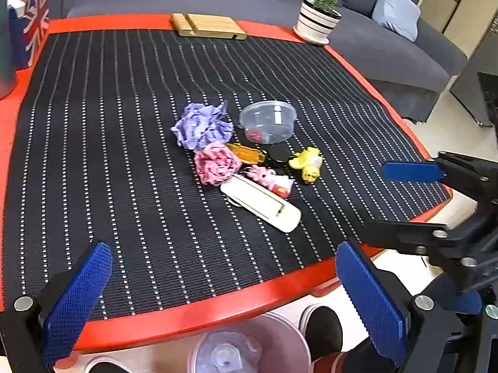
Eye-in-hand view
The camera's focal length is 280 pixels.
Prompt: Now find how far the crumpled purple paper ball at (x=203, y=124) is from the pink bin at (x=251, y=365). Answer in millimeters.
Response: ~553 millimetres

Prompt: Tell me how wide the yellow toy at (x=306, y=162) is. Answer in millimeters.
Response: ~31 millimetres

Prompt: please estimate depth for the yellow toy at (x=306, y=162)
Answer in millimeters.
Response: ~280 millimetres

Prompt: Given the Union Jack tissue box at (x=31, y=20) and the pink bin at (x=251, y=365), return the one farther from the camera.
Response: the pink bin

Prompt: Which lies at a shorter distance from the camera: the black striped mat at (x=111, y=150) or the wooden block at (x=208, y=25)?
Response: the black striped mat

Prompt: Out of the crumpled pink paper ball at (x=216, y=162) and the potted cactus at (x=319, y=15), which is closer in?
Response: the crumpled pink paper ball

